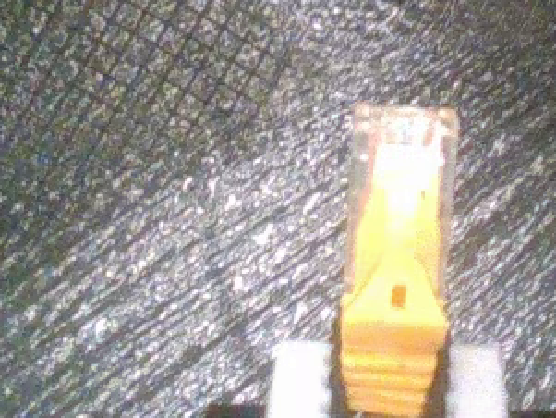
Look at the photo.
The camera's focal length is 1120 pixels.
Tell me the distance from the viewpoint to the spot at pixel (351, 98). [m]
Depth: 0.43 meters.
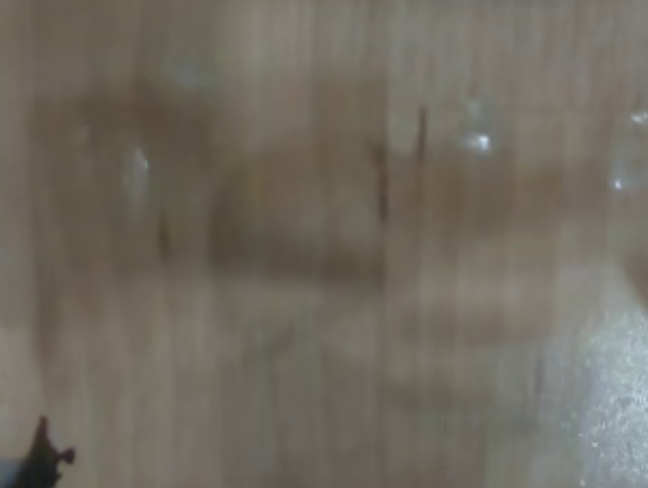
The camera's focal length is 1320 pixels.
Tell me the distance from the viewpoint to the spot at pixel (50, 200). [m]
Depth: 0.16 meters.
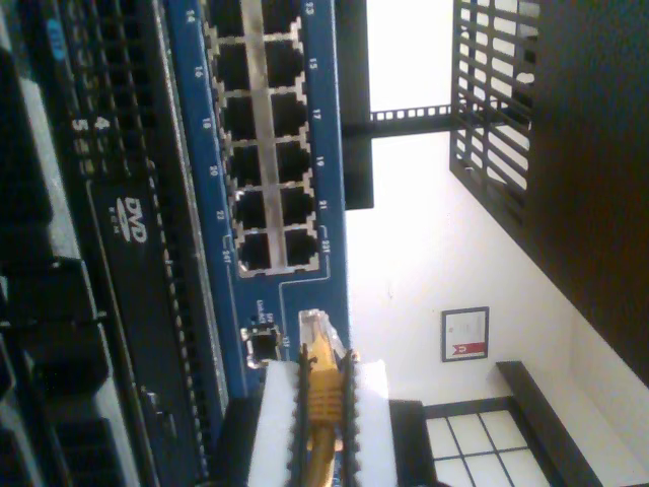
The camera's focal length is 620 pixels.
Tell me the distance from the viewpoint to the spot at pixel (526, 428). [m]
Depth: 4.25 meters.
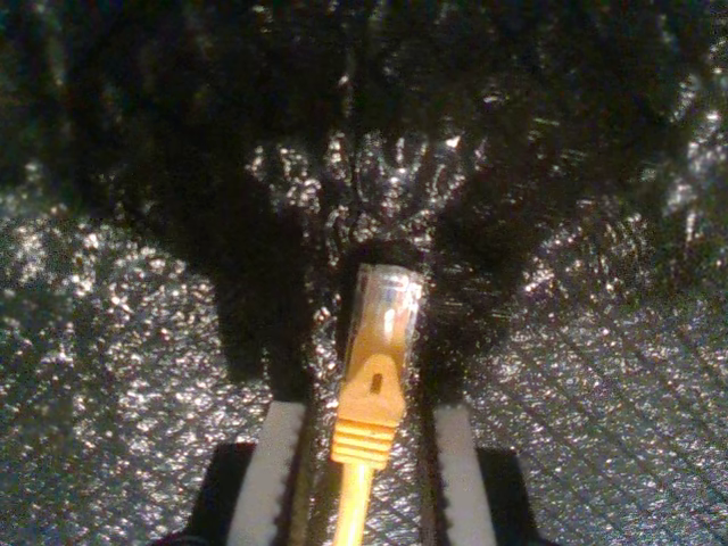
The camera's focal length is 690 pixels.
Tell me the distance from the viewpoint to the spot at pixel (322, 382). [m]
Depth: 0.14 meters.
